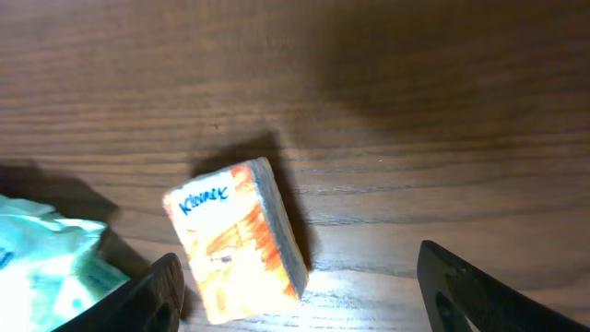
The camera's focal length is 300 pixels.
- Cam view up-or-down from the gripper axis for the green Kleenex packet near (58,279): down
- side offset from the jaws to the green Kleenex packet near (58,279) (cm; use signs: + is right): -14
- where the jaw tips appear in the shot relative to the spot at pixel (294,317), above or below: above
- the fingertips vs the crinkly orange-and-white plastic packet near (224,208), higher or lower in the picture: lower
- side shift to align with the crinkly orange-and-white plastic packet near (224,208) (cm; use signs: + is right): -3
